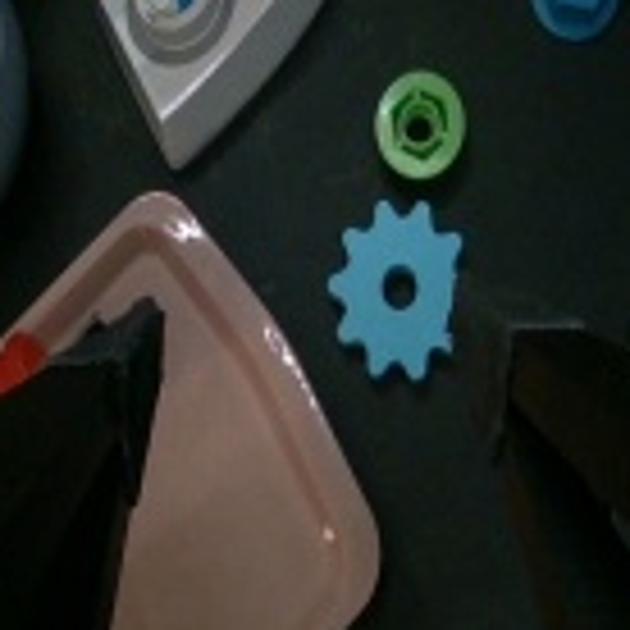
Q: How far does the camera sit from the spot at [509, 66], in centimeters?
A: Close to 30 cm.
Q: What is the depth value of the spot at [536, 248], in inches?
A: Its depth is about 11 in.
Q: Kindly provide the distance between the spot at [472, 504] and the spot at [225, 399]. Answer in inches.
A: Straight line: 4 in.
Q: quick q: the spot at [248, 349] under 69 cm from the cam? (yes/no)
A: yes
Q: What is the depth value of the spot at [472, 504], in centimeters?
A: Roughly 27 cm.
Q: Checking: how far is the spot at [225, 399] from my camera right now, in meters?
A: Roughly 0.28 m from the viewpoint.
